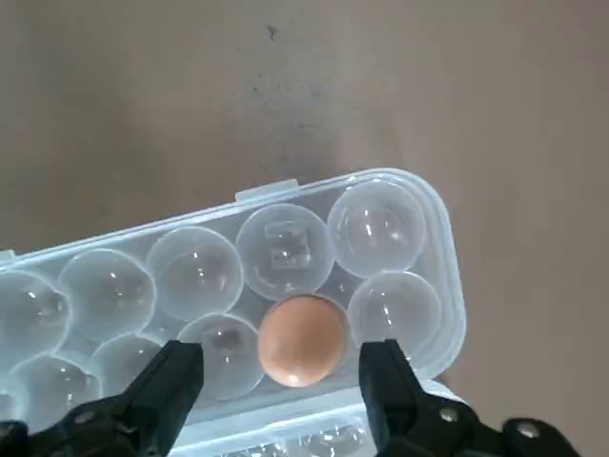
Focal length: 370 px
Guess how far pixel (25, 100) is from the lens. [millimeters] ~202 millimeters.
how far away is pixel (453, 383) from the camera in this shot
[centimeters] ~22.8 centimeters.
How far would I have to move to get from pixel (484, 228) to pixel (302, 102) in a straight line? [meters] ~0.128 meters.
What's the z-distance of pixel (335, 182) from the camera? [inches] ~6.9 inches.
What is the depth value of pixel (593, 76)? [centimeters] ~20.2 centimeters.
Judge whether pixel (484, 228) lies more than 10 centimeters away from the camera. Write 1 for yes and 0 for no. 1
